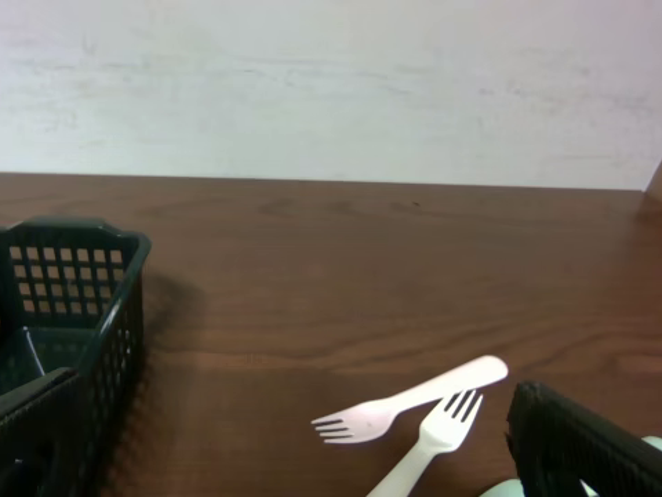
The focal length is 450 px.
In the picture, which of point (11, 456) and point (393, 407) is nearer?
point (11, 456)

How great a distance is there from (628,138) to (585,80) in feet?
0.384

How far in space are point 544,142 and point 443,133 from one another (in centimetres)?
14.4

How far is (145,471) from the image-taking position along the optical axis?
0.249 meters

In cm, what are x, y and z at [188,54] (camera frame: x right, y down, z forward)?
(-16.8, -22.8, 51.2)

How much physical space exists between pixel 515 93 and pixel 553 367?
1.238 feet

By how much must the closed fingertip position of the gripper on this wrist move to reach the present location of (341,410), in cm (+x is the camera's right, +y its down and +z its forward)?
(1.4, 7.4, 20.6)

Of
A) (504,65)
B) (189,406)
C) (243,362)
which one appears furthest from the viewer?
(504,65)

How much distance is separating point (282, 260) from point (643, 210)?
1.655 ft

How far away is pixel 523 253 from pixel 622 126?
0.925 ft

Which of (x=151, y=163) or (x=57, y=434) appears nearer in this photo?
(x=57, y=434)

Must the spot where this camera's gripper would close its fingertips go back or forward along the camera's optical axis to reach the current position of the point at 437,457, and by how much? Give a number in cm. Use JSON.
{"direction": "forward", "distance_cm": 18.4}

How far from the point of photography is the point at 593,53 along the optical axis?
0.574 meters

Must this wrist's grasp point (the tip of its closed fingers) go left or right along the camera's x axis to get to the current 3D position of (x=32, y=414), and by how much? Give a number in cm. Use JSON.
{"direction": "left", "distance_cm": 4.1}

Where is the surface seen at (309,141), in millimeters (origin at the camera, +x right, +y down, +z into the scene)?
(-29, -141, 591)

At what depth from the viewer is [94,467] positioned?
244 millimetres

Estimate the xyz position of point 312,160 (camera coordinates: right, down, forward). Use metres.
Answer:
(-0.026, -0.119, 0.607)

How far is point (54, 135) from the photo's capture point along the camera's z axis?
0.544 metres

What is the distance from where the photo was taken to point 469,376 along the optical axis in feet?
1.107

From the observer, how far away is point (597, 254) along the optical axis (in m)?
0.514

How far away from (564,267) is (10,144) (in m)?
0.678

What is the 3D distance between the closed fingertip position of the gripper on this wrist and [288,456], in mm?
197

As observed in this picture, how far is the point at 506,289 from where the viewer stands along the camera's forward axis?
442 millimetres

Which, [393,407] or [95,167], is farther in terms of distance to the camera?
[95,167]

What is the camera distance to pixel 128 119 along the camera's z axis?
54.5 centimetres

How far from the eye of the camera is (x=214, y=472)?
0.831 feet

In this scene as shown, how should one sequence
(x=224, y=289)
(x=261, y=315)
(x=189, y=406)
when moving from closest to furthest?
(x=189, y=406) < (x=261, y=315) < (x=224, y=289)
